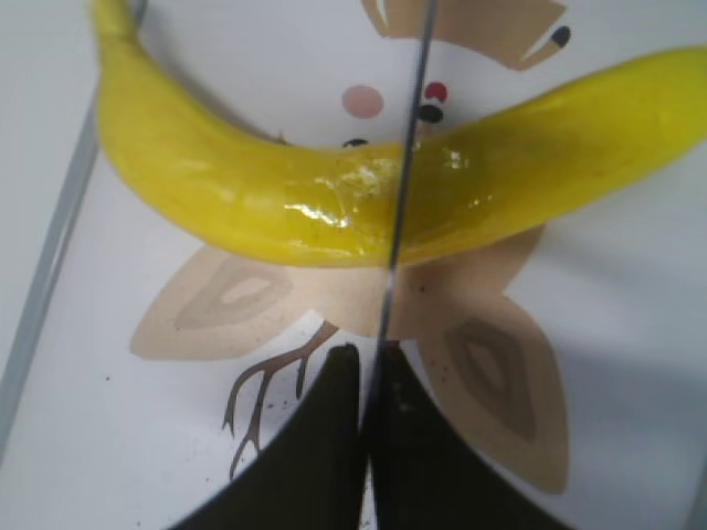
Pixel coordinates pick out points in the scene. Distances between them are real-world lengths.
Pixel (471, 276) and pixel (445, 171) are 45 mm apart.
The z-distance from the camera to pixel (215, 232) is 149 mm.
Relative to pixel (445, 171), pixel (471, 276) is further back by 33 mm.
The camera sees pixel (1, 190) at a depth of 188 mm.
